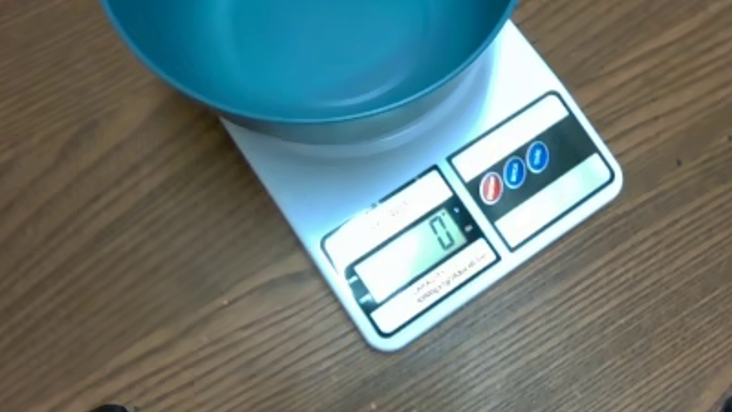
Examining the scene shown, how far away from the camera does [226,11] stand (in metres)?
0.294

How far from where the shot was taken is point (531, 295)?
287 mm

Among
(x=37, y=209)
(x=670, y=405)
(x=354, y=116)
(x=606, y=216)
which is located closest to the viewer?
(x=354, y=116)

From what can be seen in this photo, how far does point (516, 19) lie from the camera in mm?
332

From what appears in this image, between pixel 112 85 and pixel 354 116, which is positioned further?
pixel 112 85

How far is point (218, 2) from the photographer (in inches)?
11.59

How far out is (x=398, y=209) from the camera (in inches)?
11.15

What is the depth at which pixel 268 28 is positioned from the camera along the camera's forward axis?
0.293m

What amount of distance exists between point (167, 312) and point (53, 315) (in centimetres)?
5.4

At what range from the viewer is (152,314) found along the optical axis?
0.977ft

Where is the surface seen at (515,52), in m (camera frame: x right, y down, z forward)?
(0.077, -0.079, 0.301)

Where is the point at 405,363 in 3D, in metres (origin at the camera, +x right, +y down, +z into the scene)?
(0.019, 0.076, 0.282)

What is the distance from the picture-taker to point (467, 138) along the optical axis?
290 millimetres

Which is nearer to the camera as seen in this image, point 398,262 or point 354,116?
point 354,116

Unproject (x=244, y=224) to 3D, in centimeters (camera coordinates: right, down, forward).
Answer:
(-6.0, 1.0, 30.8)

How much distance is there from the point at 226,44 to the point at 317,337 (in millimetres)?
145

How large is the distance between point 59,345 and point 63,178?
0.084m

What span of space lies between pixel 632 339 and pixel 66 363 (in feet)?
0.893

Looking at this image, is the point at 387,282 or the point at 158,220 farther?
the point at 158,220

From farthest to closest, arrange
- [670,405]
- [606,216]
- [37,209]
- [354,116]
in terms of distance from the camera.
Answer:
[37,209], [606,216], [670,405], [354,116]

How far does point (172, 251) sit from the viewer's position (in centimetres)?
30.6

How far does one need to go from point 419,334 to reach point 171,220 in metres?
0.138
